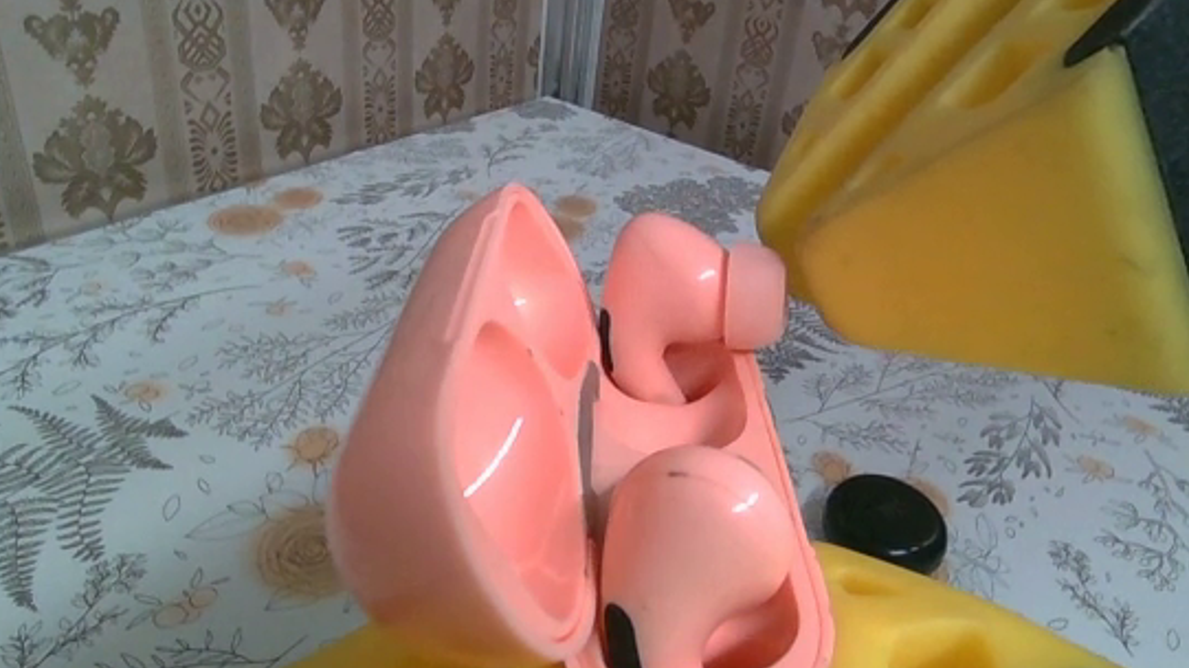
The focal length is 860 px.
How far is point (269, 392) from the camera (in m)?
0.37
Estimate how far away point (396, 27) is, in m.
0.65
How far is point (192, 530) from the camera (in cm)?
30.1
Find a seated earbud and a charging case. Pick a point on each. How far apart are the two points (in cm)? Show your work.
Seated earbud: pixel (697, 539), depth ~ 6.1 cm
Charging case: pixel (458, 506), depth ~ 5.2 cm
Offset across the image ~ 1.6 cm
Depth offset = 6.1 - 5.2 = 0.9 cm
Distance = sqrt(offset across the image**2 + depth offset**2) = sqrt(1.6**2 + 0.9**2) = 1.8 cm
